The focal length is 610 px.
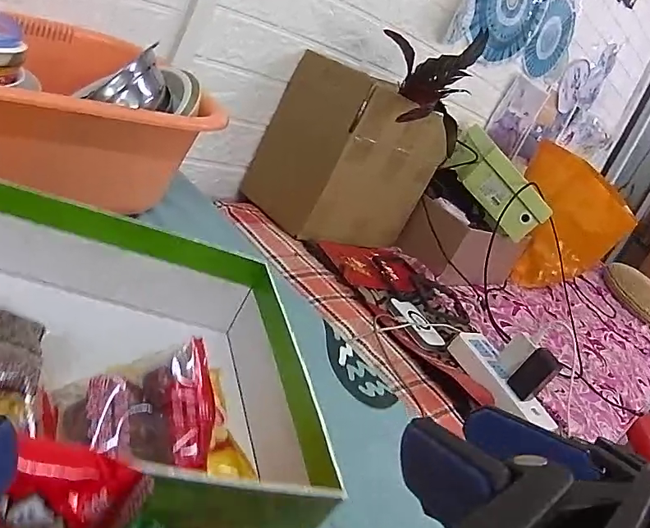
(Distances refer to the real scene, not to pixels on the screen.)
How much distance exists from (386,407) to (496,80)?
98.8 centimetres

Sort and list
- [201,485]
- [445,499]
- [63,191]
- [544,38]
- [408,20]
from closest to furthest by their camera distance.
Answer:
[445,499] < [201,485] < [63,191] < [408,20] < [544,38]

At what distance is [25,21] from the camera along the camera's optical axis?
561 mm

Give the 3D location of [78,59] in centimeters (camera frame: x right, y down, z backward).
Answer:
(-26.7, -23.2, -61.4)

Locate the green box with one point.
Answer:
(281, 306)

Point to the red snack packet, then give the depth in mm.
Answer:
(145, 402), 282 mm

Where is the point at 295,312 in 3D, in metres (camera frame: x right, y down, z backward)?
(-0.026, 0.044, -0.546)

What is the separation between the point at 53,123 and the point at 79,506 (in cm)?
30.5

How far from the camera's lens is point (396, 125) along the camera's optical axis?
2.850 ft

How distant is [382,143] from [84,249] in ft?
1.83

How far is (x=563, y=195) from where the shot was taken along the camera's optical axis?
4.206 ft

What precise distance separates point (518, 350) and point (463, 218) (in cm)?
29.8

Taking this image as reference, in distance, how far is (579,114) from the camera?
164.1cm

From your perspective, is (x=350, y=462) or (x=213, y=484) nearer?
(x=213, y=484)

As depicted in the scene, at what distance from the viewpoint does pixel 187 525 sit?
256 mm

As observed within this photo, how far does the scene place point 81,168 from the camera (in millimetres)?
448

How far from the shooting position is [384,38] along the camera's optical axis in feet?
3.17

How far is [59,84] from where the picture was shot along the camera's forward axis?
61.5 cm

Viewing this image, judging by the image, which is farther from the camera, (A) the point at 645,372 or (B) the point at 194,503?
(A) the point at 645,372
